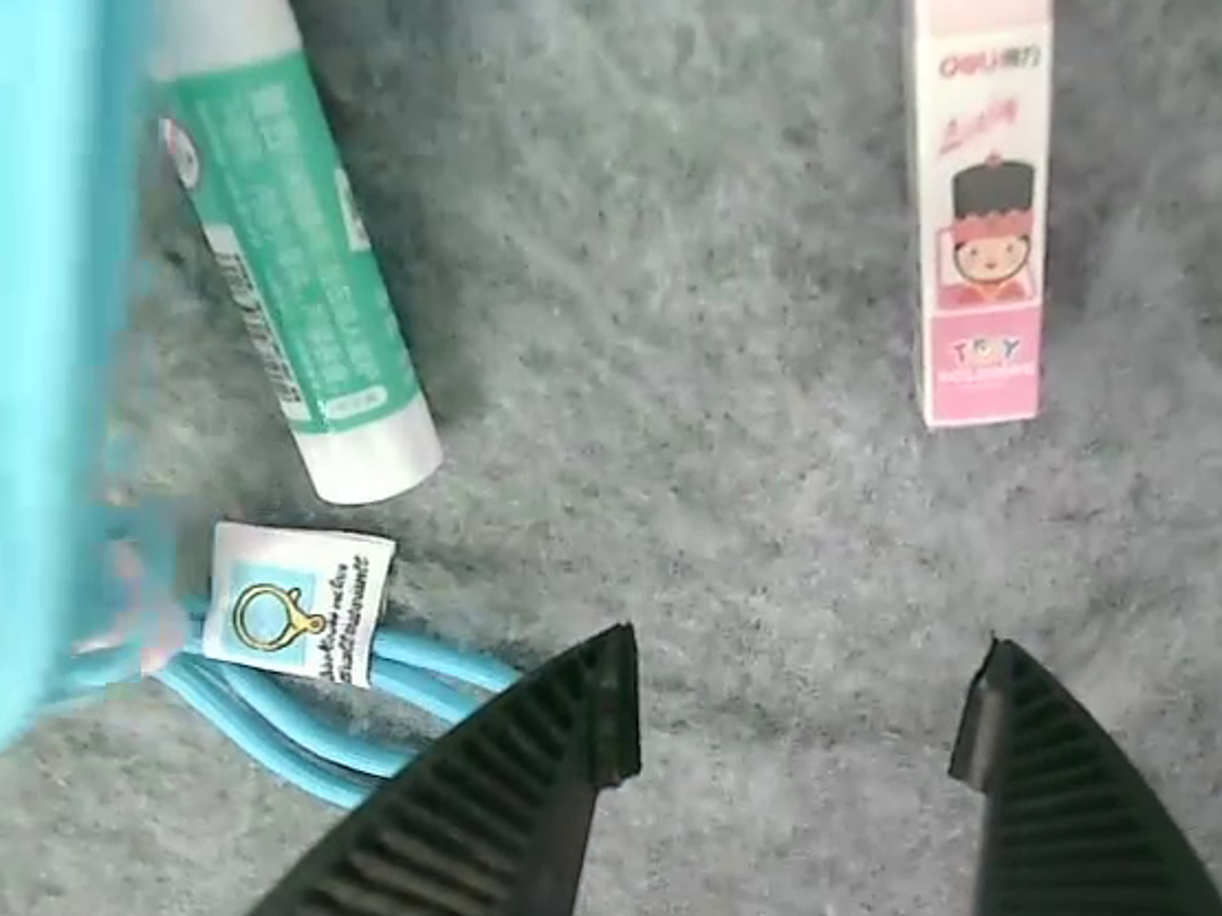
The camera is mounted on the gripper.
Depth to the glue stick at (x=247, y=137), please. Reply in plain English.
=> From the viewpoint of this photo, the glue stick at (x=247, y=137) is 12.5 centimetres away.
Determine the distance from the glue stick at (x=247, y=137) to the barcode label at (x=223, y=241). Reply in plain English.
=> Going straight from the glue stick at (x=247, y=137) to the barcode label at (x=223, y=241) covers 1.5 centimetres.
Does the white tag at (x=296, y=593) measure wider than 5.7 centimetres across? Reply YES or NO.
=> NO.
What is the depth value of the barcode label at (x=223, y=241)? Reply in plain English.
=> The distance from the camera to the barcode label at (x=223, y=241) comes out to 13.3 centimetres.
